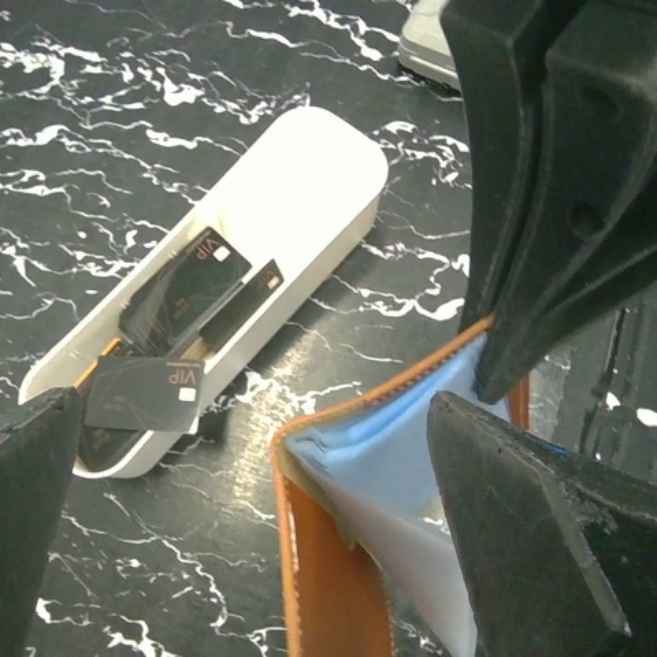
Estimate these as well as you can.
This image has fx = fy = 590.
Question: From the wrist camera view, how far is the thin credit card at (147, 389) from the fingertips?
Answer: 29.1cm

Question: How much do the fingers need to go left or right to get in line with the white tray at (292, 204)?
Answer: Right 3.0cm

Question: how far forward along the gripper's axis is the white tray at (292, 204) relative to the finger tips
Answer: 31.8cm

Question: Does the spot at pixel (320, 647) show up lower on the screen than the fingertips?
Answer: Yes

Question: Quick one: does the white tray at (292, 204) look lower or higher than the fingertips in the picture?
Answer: Higher

